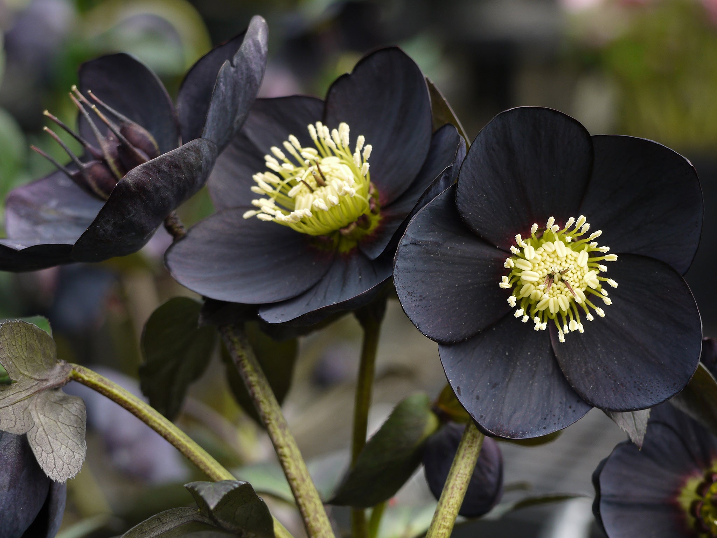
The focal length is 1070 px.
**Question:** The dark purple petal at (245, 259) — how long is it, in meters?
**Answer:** Best guess, 0.037 meters.

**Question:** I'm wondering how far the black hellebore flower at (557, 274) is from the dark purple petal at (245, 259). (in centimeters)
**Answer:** That's roughly 7.0 centimeters.

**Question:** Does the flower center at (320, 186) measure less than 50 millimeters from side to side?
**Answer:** yes

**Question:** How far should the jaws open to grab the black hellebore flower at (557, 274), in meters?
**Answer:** 0.064 meters

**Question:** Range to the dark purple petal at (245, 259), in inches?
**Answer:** Maybe 9.6 inches.

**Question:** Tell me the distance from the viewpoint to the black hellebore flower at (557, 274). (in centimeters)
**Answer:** Looks like 22.7 centimeters.

